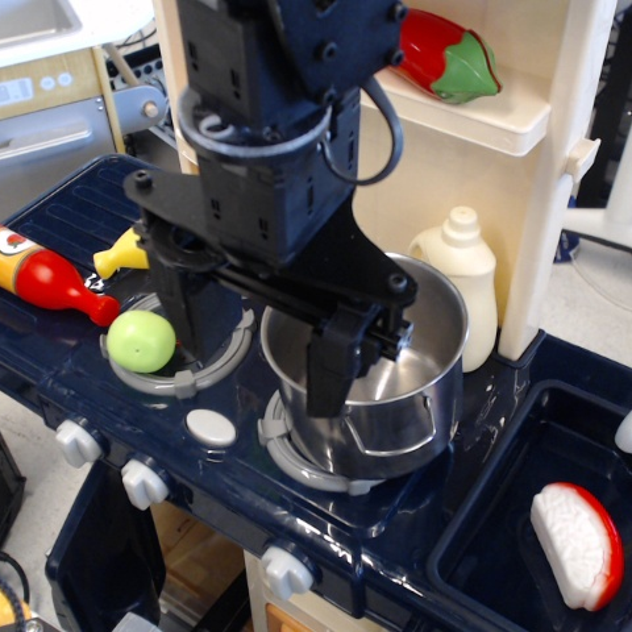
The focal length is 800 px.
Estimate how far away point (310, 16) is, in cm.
17.4
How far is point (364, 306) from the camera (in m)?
0.238
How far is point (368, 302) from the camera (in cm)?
23.9
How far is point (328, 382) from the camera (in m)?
0.254
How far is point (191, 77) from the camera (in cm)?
20.3
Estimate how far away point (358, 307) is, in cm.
23.8
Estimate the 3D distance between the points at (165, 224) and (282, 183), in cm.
6.5
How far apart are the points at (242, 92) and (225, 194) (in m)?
0.038
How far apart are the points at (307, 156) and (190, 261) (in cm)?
6.5
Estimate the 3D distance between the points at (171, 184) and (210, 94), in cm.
6.0
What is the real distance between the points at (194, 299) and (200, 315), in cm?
1.0
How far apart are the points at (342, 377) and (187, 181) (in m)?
0.080
